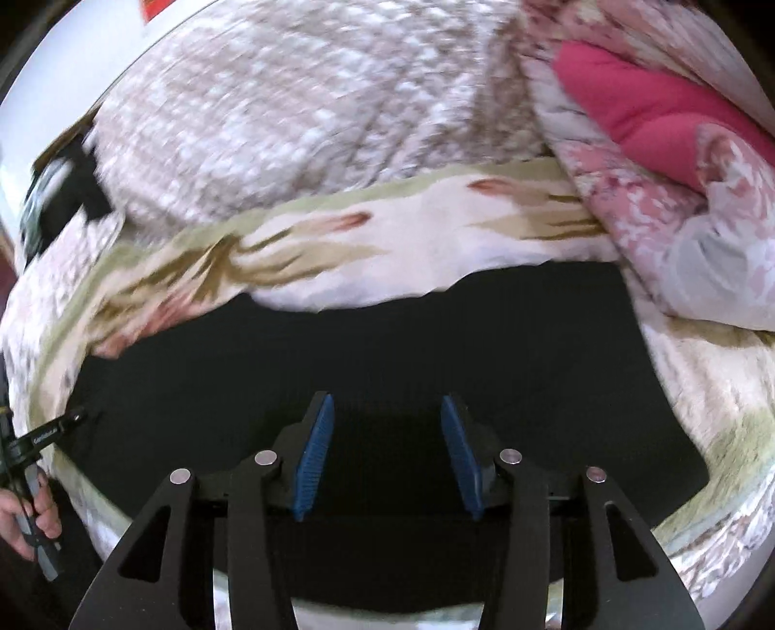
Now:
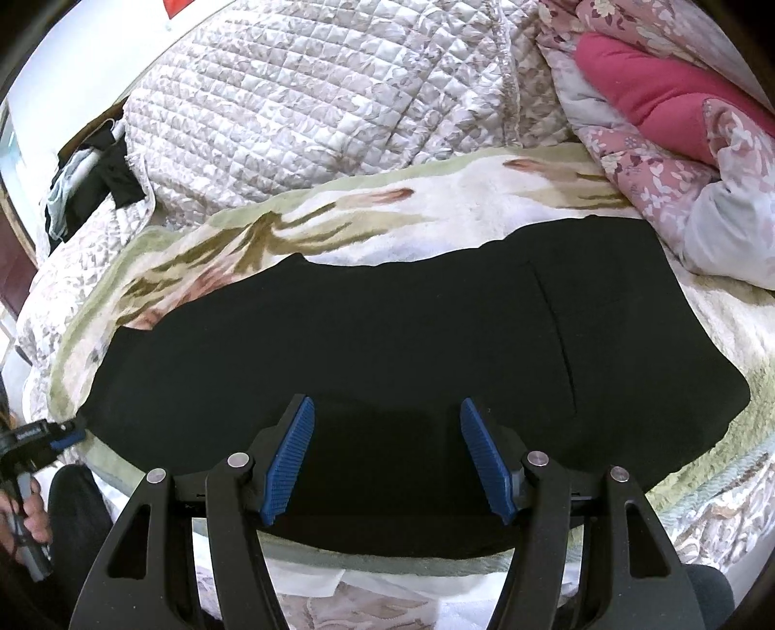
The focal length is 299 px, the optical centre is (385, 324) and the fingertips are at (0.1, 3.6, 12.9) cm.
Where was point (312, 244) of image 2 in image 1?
[265, 276]
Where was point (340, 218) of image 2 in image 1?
[293, 248]
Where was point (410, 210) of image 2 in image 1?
[364, 240]
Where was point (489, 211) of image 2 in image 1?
[445, 245]
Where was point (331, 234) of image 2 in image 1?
[283, 266]
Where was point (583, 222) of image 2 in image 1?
[541, 268]
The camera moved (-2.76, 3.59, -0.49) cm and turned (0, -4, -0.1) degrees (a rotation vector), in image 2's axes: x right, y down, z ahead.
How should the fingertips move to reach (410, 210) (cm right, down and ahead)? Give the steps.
Match in image 1: (364, 240)
Lens distortion: too large to triangulate
Estimated depth ≈ 29.5 cm
Right of the camera ≈ 2.6 cm
Down from the camera ≈ -11.9 cm
Offset = (right, down, depth) − fingertips = (2.6, -11.9, 29.5) − (0.1, 3.6, 12.9) = (2.5, -15.5, 16.6) cm
Would the fingertips close on that exact spot? no
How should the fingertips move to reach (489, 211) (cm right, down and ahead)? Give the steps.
Match in image 1: (445, 245)
Lens distortion: too large to triangulate
Estimated depth ≈ 25.2 cm
Right of the camera ≈ 9.7 cm
Down from the camera ≈ -10.6 cm
Offset = (right, down, depth) − fingertips = (9.7, -10.6, 25.2) − (0.1, 3.6, 12.9) = (9.6, -14.2, 12.3) cm
Would the fingertips close on that exact spot? no
